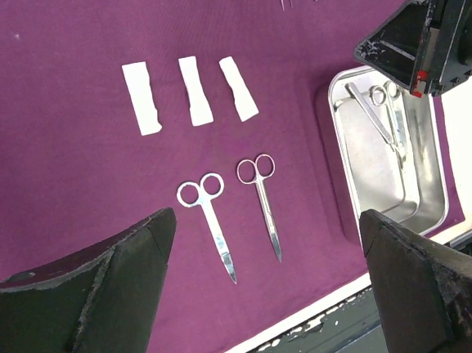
- What's farther from the viewpoint: the scissors near x=204, y=198 or the purple cloth near x=83, y=176?
A: the purple cloth B: the scissors
- B
- Does the white strip near x=135, y=72 measure less than 9 mm from side to side?
A: Yes B: No
- B
- The white strip near x=135, y=72 length?
A: 71 mm B: 33 mm C: 103 mm D: 48 mm
- A
